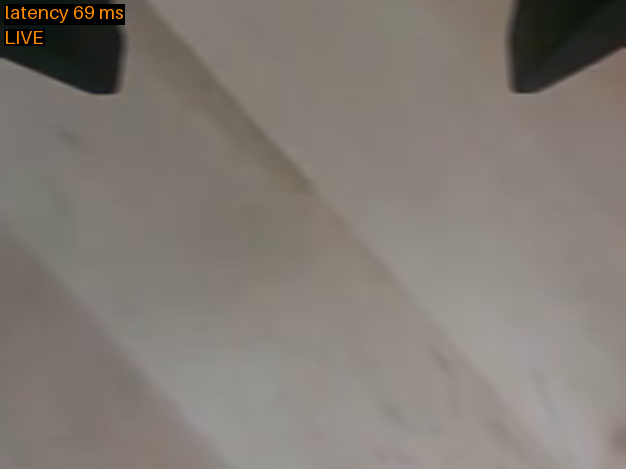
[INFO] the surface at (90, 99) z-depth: 12 cm.
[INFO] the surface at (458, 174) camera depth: 13 cm.
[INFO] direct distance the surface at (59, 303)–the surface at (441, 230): 7 cm.
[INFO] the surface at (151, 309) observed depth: 12 cm.
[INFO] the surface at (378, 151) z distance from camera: 13 cm.
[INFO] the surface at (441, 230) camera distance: 13 cm.
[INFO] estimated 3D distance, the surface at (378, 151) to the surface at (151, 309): 5 cm.
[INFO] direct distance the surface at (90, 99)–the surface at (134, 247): 3 cm.
